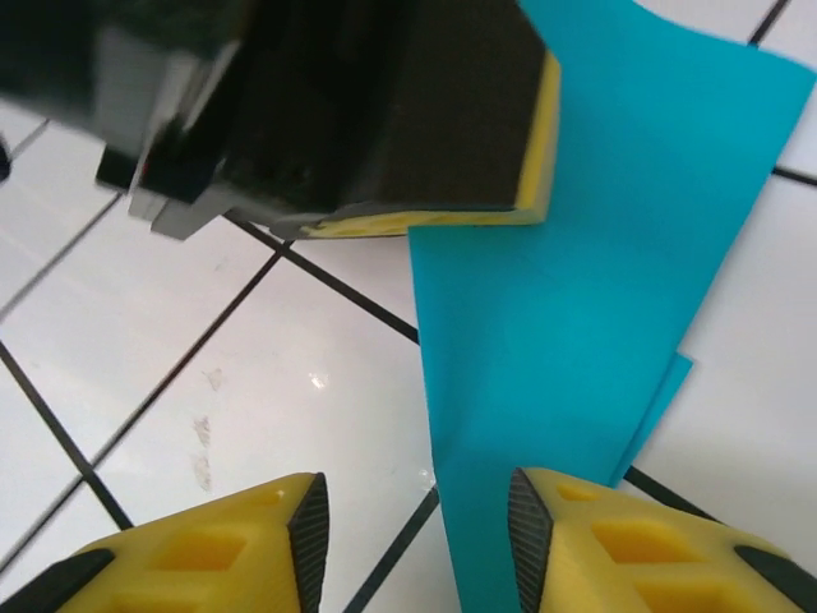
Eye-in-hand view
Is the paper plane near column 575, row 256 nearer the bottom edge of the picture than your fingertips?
No.
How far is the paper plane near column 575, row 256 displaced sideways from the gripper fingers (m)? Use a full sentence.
To line the gripper up with the paper plane near column 575, row 256, it needs to move 0.048 m to the right.
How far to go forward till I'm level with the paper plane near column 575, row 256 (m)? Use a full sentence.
For the fingertips to be even with the paper plane near column 575, row 256, the arm must advance 0.075 m.
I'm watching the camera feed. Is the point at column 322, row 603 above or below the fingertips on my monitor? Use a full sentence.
In the image, the point at column 322, row 603 is below the fingertips.
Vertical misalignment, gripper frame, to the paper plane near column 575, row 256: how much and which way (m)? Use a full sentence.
In the end effector frame, the vertical misalignment between the approach axis and the paper plane near column 575, row 256 is 0.020 m up.
